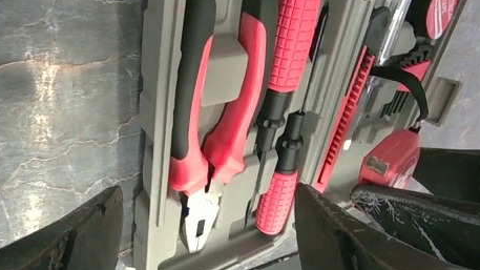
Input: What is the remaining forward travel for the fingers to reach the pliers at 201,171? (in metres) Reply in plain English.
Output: 0.042 m ahead.
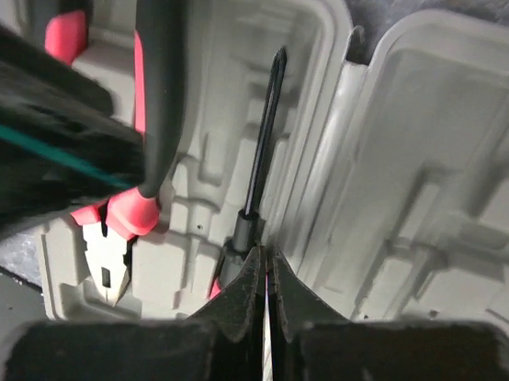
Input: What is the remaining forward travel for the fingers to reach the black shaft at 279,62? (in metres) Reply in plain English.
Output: 0.040 m ahead.
